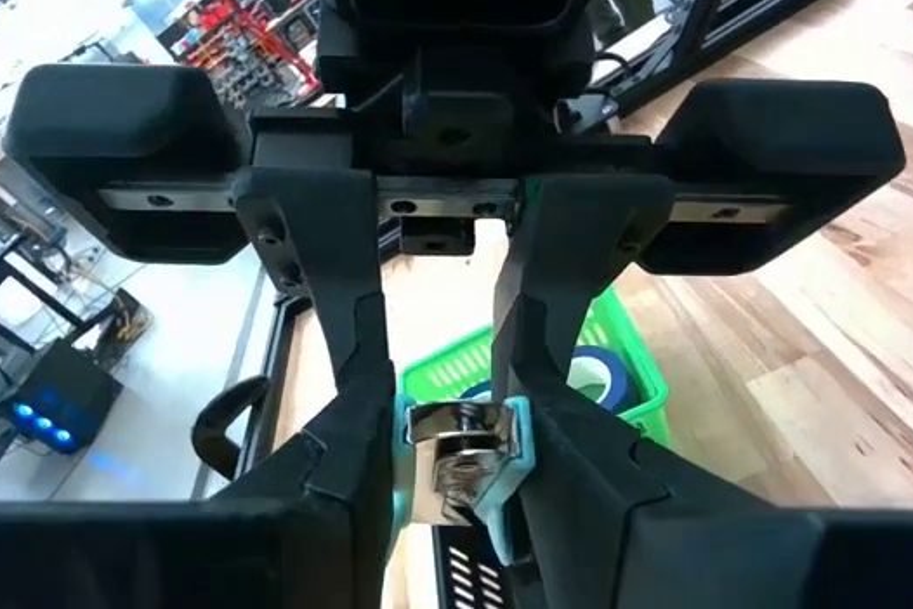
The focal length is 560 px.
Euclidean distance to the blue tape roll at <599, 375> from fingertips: 10 in.
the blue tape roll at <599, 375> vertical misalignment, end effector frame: 4 in down.
